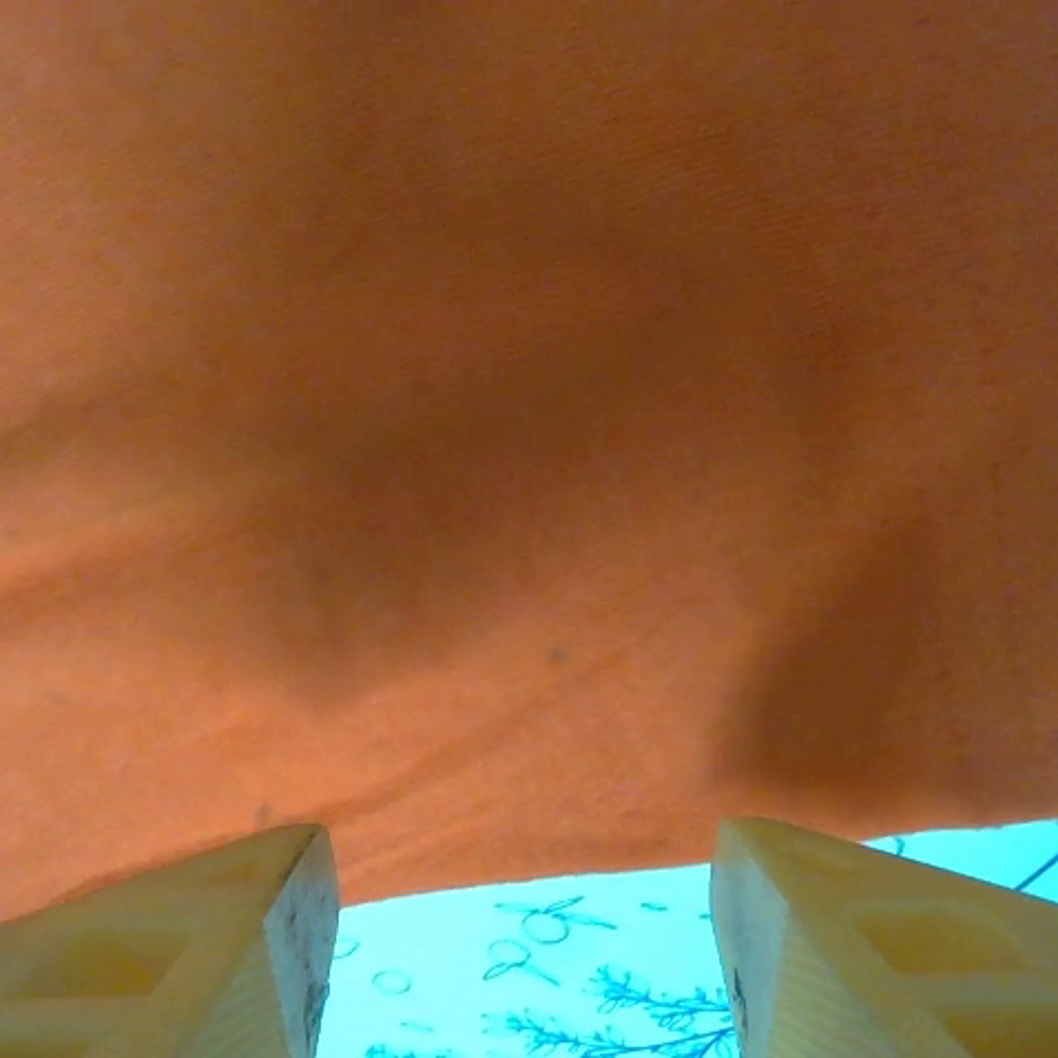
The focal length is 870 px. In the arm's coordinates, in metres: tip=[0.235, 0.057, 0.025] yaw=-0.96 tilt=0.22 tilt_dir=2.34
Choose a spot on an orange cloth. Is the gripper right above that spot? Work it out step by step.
Orange cloth: at (523, 437)
Spot straight below the gripper: (551, 755)
Error right in the image: about -0.004 m
Error up in the image: about 0.042 m
Image right, in the arm's axes = (cos(yaw), sin(yaw)) = (cos(-0.96), sin(-0.96)) = (0.574, -0.819)
Image up, in the arm's axes = (-sin(yaw), cos(yaw)) = (0.819, 0.574)
Move = error right * image right + error up * image up = -0.004 * (0.574, -0.819) + 0.042 * (0.819, 0.574) = (0.032, 0.027) m
Goal = tip + move = (0.235, 0.057) + (0.032, 0.027) = (0.267, 0.084) m
Distance to move = sqrt(0.032^2 + 0.027^2) = 0.042 m
Lined up (within 0.02 m)? 0.042 >= 0.02, so no
